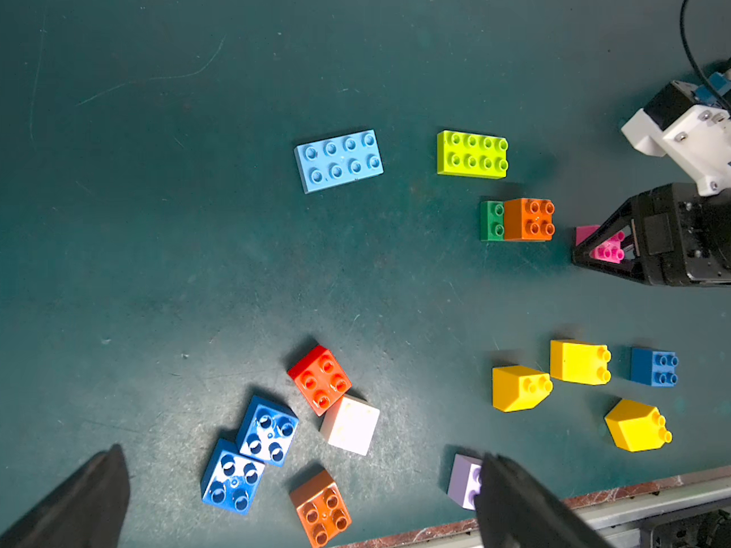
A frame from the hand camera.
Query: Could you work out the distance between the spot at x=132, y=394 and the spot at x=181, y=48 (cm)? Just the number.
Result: 21.3
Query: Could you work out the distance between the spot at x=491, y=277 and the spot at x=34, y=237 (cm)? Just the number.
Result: 33.7
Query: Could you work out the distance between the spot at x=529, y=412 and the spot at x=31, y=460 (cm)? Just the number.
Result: 37.8
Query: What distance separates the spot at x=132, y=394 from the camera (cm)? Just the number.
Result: 22.1
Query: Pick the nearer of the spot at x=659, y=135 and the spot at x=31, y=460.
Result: spot at x=31, y=460
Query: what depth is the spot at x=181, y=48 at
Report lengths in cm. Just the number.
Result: 23.2
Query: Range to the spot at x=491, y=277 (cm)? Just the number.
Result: 34.9
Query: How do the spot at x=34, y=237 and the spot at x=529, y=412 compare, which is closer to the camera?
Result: spot at x=34, y=237
